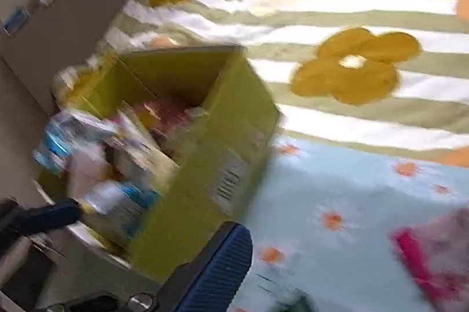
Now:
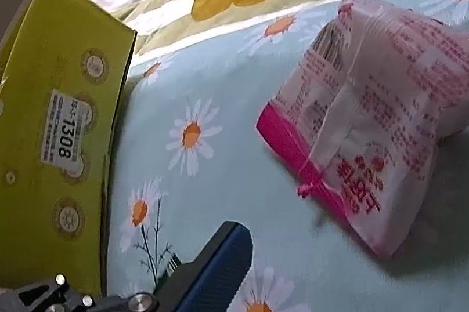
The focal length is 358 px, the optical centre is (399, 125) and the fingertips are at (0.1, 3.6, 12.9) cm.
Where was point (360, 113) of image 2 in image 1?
[467, 255]
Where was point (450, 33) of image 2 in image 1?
out of view
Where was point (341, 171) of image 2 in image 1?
[445, 278]
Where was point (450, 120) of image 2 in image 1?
out of view
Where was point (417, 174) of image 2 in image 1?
out of view
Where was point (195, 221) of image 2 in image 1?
[326, 277]
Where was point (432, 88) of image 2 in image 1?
out of view
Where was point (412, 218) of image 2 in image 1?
out of view
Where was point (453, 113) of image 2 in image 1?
out of view
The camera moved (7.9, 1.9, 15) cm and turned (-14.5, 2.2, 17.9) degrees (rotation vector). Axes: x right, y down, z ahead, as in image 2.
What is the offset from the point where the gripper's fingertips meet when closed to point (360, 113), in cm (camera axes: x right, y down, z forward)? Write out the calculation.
Match in image 1: (467, 255)
Lens distortion: too large to triangulate
Depth ≈ 14.0 cm
Right of the camera = (x - centre x) * depth / focal length = (360 - 399) * 14.0 / 358 = -1.5 cm
Down from the camera = (y - centre y) * depth / focal length = (113 - 125) * 14.0 / 358 = -0.5 cm
Offset = (right, down, depth) - fingertips = (-1.5, -0.5, 14.0) - (0.1, 3.6, 12.9) = (-1.6, -4.1, 1.1) cm
Between the fingers? no
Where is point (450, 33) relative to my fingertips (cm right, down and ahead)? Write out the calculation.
Match in image 1: out of view, so can't triangulate
Depth ≈ 12.2 cm
Right of the camera ≈ 1.8 cm
Down from the camera ≈ -3.3 cm
Offset = (right, down, depth) - fingertips = (1.8, -3.3, 12.2) - (0.1, 3.6, 12.9) = (1.7, -6.9, -0.7) cm
Between the fingers? no
